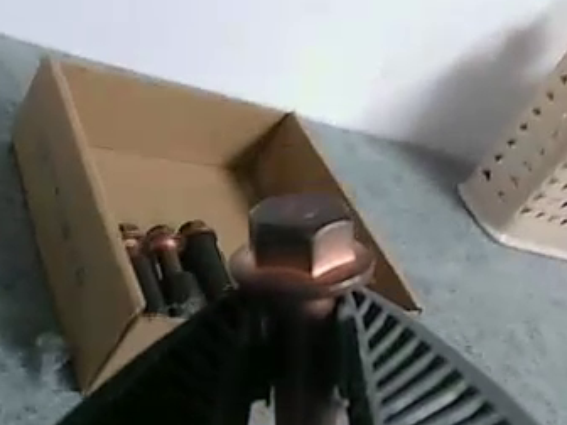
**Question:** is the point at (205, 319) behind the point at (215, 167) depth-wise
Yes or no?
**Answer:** no

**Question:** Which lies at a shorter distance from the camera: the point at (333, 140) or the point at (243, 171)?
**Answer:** the point at (243, 171)

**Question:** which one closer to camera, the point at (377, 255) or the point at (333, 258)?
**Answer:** the point at (333, 258)

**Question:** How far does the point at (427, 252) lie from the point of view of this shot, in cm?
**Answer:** 50.5 centimetres

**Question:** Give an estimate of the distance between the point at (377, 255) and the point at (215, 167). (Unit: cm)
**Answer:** 12.3 centimetres

